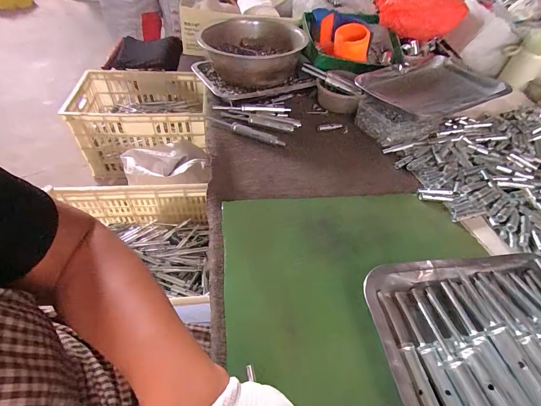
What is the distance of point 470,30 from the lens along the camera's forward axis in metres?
0.708

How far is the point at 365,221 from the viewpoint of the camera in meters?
0.423

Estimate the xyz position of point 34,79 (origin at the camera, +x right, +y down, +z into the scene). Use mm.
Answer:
(-1202, -631, 1482)

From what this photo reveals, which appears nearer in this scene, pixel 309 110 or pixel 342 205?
pixel 342 205

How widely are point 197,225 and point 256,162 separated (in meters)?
0.497

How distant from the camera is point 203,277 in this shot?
32.22 inches

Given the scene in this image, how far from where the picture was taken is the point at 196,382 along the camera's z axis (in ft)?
0.697

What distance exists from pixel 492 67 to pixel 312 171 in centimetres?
60.5

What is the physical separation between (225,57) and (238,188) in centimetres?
27.2

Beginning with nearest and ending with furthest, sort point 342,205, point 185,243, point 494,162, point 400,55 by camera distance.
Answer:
1. point 342,205
2. point 494,162
3. point 400,55
4. point 185,243

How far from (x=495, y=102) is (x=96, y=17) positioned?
2454mm

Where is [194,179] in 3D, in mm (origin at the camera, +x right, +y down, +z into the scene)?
(-239, -75, 916)

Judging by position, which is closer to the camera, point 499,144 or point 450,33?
point 499,144

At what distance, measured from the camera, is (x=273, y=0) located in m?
0.805

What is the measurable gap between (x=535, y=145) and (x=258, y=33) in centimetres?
61.5

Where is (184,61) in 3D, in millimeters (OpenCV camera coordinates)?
(-408, -668, 1377)

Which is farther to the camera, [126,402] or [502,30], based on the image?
[502,30]

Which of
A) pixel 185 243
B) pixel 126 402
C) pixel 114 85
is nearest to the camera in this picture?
pixel 126 402

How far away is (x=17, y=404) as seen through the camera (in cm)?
18.4

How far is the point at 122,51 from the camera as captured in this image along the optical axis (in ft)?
4.969

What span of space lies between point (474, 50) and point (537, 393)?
2.447 ft

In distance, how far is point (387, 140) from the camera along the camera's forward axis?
542 mm

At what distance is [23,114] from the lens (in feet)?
4.771
